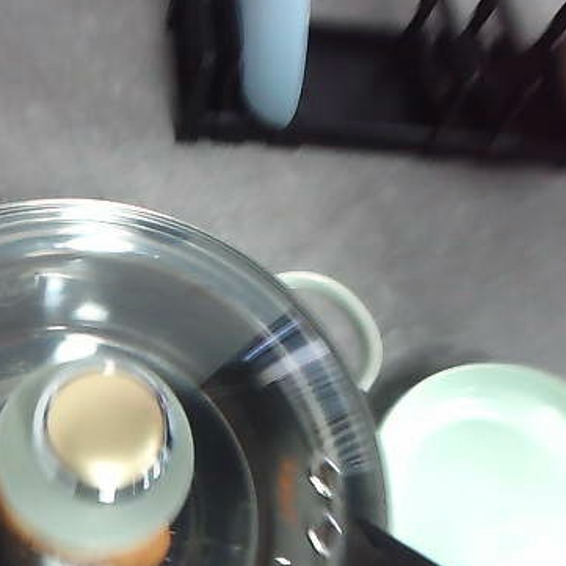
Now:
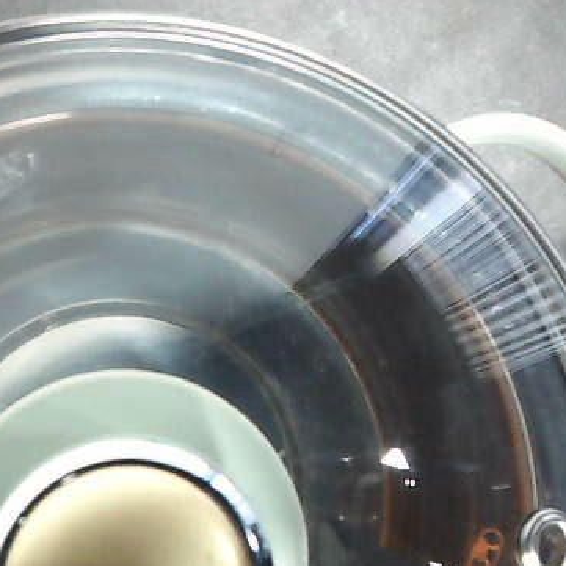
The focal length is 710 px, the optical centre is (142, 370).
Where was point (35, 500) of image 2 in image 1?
[64, 385]
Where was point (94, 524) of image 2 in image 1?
[91, 397]
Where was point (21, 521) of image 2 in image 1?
[55, 393]
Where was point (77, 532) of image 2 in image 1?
[83, 400]
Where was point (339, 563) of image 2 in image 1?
on the gripper
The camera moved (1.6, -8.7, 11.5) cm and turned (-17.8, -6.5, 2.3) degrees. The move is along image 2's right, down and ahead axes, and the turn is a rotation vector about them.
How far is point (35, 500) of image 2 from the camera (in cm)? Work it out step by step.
In image 1: (64, 385)
Lens distortion: small
Without the rotation = (64, 385) rotated by (17.8, 6.5, -2.3) degrees = (140, 161)
Parallax in y = 161 - 500 = -339 px
Pixels from centre = 161 - 370 = -209 px
Depth = (focal length * move down - pixels from centre * move ahead) / parallax = (710 * (-8.7) - (-209) * 11.5) / (-339) = (-6177 - (-2403.5)) / (-339) = -3773.5 / (-339) = 11.1 cm
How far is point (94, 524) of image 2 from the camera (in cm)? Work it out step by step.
In image 1: (91, 397)
Lens distortion: small
Without the rotation = (91, 397) rotated by (17.8, 6.5, -2.3) degrees = (168, 172)
Parallax in y = 172 - 524 = -352 px
Pixels from centre = 172 - 370 = -198 px
Depth = (focal length * move down - pixels from centre * move ahead) / parallax = (710 * (-8.7) - (-198) * 11.5) / (-352) = (-6177 - (-2277)) / (-352) = -3900 / (-352) = 11.1 cm
